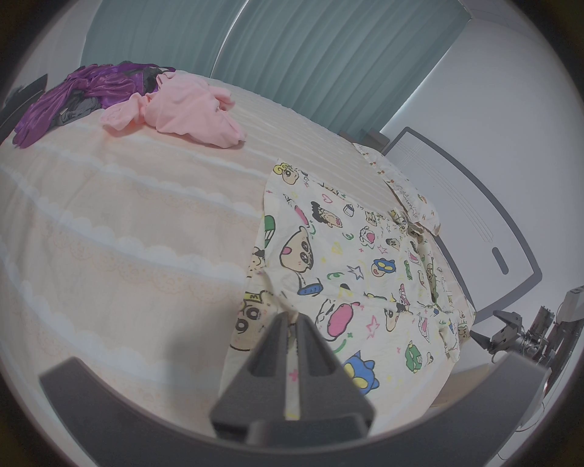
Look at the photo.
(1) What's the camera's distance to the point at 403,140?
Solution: 42.0 inches
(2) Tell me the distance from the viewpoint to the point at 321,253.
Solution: 7.3 inches
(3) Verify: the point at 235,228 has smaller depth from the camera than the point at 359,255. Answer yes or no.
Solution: Yes
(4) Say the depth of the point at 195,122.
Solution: 7.2 inches
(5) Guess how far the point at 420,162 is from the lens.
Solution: 35.9 inches
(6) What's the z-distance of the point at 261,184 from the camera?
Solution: 8.3 inches
